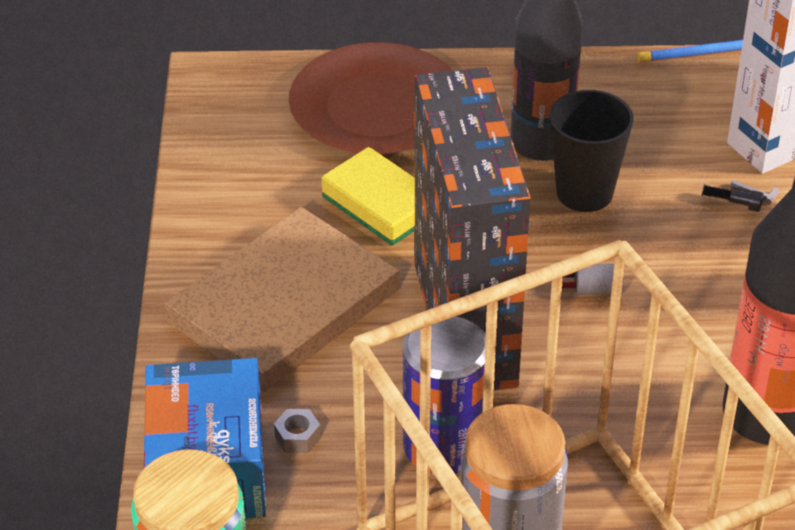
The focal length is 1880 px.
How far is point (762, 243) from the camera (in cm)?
139.1
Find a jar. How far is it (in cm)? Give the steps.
Position in the image: (515, 469)
Endpoints: (460, 467), (566, 467)
Apparent size = 566 - 460 = 106 px
True size: about 7.5 cm
Depth = focal length * true size / apparent size = 1880 * 7.5 / 106 = 133.0 cm
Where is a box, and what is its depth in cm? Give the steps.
Position in the image: (209, 418)
Endpoints: (144, 442), (261, 437)
Apparent size = sqrt((261 - 144)^2 + (442 - 437)^2) = 117 px
True size: about 8.9 cm
Depth = focal length * true size / apparent size = 1880 * 8.9 / 117 = 143.0 cm
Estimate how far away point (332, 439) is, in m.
1.513
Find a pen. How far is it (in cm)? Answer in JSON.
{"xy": [689, 50], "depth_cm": 186.0}
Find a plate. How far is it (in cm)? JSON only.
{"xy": [362, 96], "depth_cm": 181.8}
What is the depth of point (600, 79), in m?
1.841
